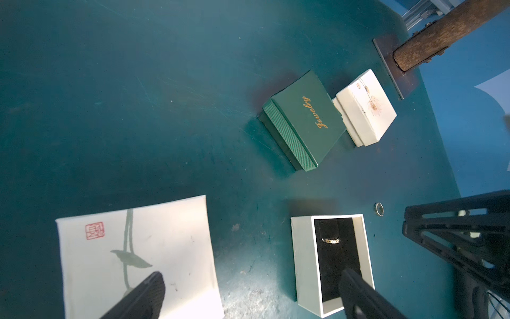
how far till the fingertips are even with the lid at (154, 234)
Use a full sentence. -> The approach depth from the fingertips to the lid at (154, 234) is about 0.026 metres.
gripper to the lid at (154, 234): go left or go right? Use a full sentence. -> In the photo, the lid at (154, 234) is found to the left of the gripper.
